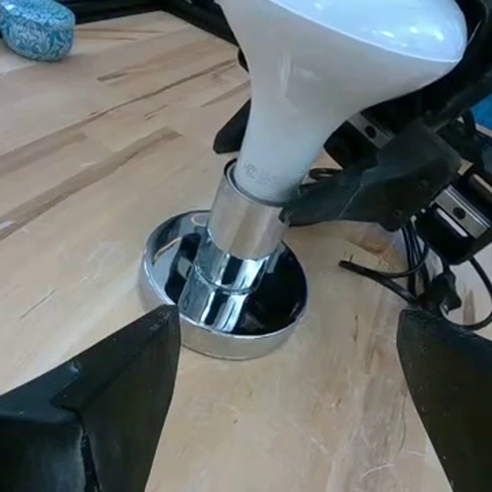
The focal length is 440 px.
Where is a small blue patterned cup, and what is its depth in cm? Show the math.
Pixel: (36, 22)
Opposite edges: (2, 30), (73, 30)
Apparent size = 73 − 2 = 71 px
True size ≈ 6.0 cm
Depth = focal length × true size ÷ apparent size = 440 × 6.0 ÷ 71 = 37.2 cm
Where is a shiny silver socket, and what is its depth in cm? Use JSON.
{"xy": [222, 268], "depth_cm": 21.8}
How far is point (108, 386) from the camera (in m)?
0.067
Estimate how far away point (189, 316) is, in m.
0.224
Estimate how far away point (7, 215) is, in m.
0.257
